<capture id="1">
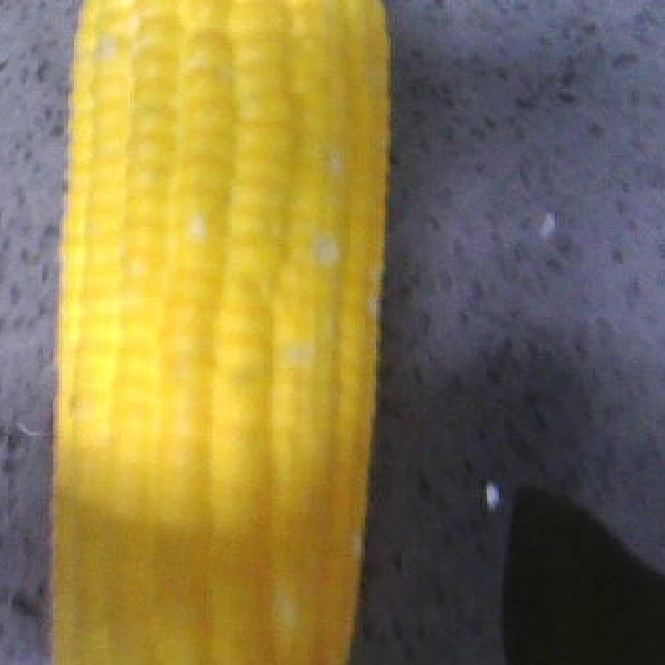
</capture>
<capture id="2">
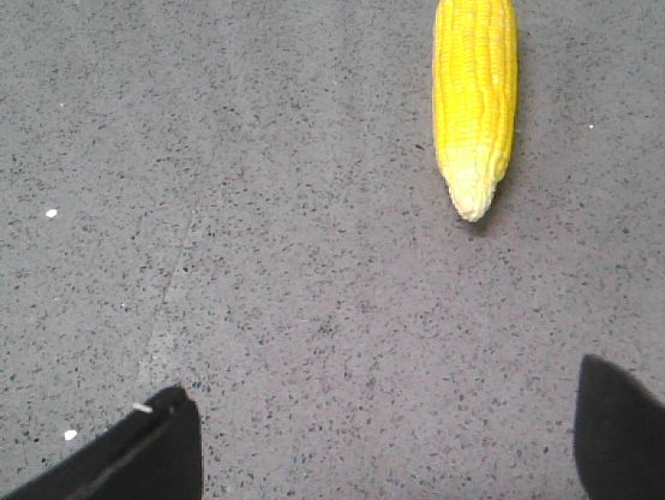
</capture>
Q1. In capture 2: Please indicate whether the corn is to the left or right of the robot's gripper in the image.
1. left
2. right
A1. 2. right

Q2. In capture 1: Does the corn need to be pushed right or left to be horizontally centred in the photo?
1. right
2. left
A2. 1. right

